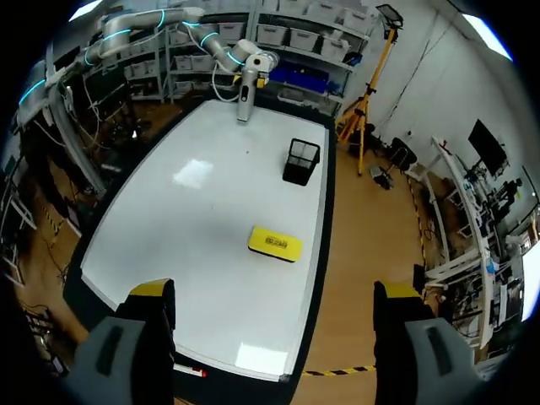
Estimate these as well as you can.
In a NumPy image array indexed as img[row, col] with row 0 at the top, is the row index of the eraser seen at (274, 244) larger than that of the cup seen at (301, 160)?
yes
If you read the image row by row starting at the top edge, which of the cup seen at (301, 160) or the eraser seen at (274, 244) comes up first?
the cup
